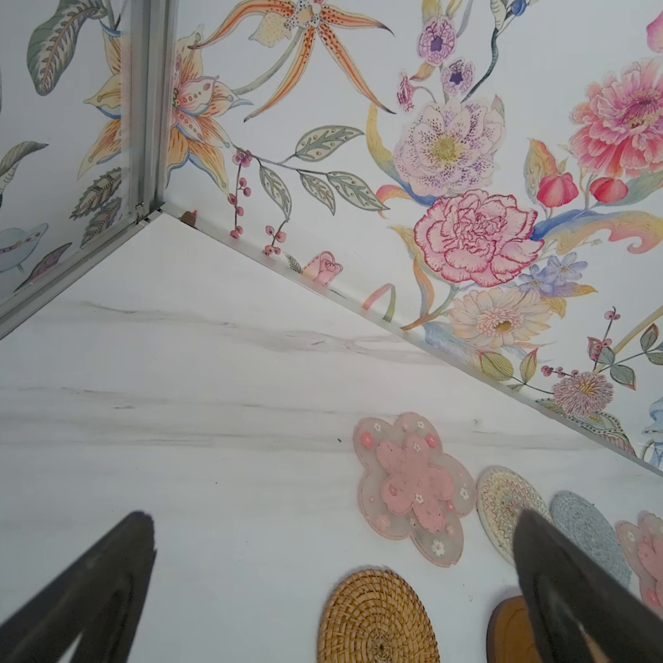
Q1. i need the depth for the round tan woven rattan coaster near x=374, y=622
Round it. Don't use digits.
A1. thirty-one centimetres

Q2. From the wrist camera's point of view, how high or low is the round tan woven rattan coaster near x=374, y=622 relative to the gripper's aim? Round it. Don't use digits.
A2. twenty-six centimetres down

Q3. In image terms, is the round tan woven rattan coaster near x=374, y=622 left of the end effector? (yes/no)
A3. no

